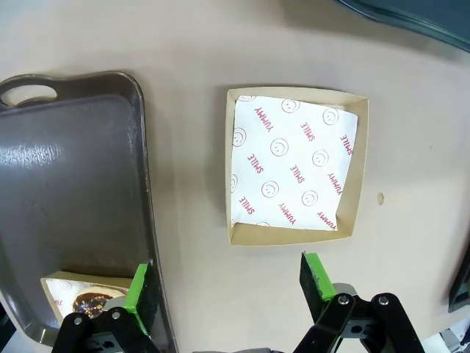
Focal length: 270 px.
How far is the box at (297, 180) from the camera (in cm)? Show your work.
Physical size ≈ 15.1 cm
Edges: (297, 87), (297, 243)
Apparent size = 243 − 87 = 156 px
Depth = focal length × physical size / apparent size = 270 × 15.1 / 156 = 26.1 cm
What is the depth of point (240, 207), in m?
0.269
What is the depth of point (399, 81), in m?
0.242
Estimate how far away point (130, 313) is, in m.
0.094
